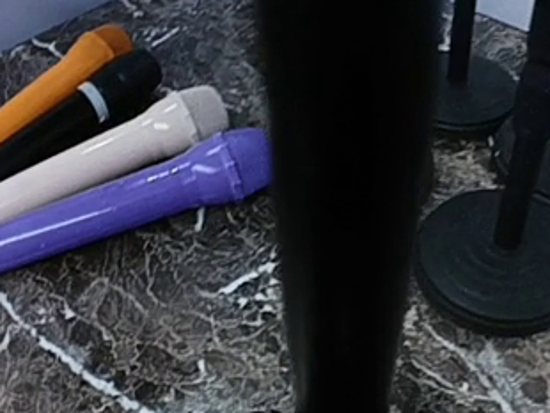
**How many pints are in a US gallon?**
8 pints

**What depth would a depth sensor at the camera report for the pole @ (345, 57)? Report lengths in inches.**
Approx. 1.4 inches.

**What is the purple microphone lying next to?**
It is lying next to the pale beige microphone.

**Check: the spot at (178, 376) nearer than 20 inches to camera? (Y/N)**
Y.

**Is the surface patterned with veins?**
Yes, it is.

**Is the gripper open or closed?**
Can't tell from this view.

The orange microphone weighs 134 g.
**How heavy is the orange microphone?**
The orange microphone weighs 134 g.

